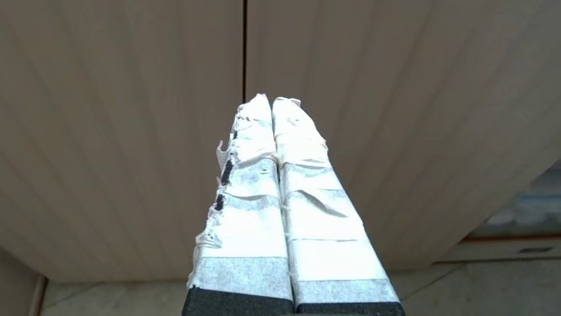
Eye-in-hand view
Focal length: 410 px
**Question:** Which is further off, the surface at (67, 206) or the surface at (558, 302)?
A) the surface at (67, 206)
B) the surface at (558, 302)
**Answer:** B

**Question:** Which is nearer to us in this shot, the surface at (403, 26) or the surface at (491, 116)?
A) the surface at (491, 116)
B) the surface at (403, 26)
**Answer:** B

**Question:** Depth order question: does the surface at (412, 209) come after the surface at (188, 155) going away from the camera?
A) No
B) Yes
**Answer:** B

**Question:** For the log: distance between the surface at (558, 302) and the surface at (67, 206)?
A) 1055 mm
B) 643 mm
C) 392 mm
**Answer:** A

